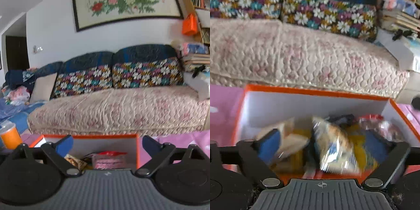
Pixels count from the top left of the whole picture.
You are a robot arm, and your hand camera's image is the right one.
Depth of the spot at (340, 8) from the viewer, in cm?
About 118.5 cm

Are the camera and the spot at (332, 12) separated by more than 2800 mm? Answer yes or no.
No

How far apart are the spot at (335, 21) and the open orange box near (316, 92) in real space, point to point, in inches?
About 40.9 in

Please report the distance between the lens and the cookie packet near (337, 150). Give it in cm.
About 22.4 cm

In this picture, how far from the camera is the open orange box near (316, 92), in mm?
About 308 mm

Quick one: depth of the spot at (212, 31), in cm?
About 70.8 cm

